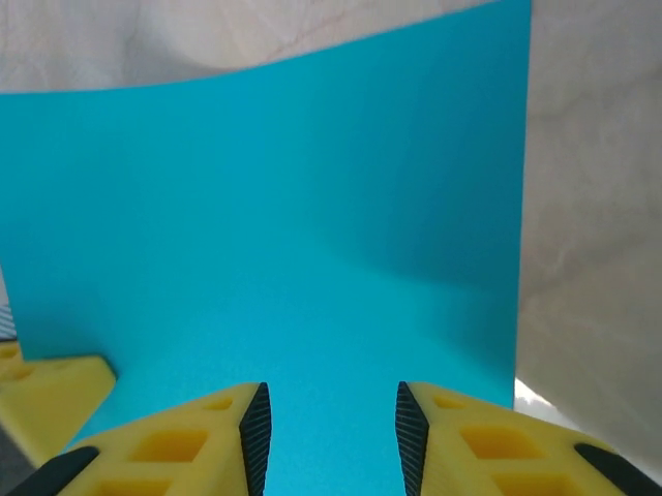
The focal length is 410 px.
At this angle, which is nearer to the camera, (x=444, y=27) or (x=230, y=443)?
(x=230, y=443)

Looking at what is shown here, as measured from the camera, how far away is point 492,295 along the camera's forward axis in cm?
9.3

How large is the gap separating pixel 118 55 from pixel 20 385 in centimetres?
14.4

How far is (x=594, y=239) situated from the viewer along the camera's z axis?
0.08 meters

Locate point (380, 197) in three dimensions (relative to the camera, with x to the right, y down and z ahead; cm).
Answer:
(1.4, -1.3, 10.5)

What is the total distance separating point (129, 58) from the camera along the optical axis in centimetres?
17.7

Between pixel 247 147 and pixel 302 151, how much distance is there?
0.067 feet

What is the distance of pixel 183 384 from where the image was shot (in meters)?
0.16

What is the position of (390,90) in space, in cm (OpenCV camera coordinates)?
(1.5, -3.8, 9.7)

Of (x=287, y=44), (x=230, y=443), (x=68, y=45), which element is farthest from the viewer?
(x=68, y=45)

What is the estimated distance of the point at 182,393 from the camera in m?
0.16

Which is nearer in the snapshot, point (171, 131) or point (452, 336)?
point (452, 336)

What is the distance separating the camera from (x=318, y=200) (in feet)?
0.38

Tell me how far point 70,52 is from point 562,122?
0.25 m

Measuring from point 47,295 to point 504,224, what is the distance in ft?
0.55

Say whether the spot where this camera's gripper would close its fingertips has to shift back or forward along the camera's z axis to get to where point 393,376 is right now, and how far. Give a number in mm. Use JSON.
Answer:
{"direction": "forward", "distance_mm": 24}

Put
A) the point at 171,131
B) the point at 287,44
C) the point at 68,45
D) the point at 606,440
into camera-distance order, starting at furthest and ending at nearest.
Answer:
the point at 68,45
the point at 171,131
the point at 287,44
the point at 606,440

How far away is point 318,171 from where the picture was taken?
0.377 feet

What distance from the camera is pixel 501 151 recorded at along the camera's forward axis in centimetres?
8.4

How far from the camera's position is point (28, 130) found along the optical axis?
0.15m

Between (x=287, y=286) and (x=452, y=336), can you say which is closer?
(x=452, y=336)

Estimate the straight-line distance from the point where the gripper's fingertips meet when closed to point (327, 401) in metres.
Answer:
0.04

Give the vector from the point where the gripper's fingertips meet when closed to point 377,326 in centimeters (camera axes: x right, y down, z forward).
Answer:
(1.3, -1.3, 2.2)

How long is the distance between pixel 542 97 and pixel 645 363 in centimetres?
5.4

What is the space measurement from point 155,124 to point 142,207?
3.0 centimetres

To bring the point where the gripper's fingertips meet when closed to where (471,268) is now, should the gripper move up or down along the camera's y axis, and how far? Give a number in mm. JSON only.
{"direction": "up", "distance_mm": 31}

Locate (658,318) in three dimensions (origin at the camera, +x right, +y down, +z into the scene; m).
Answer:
(0.061, 0.013, 0.074)
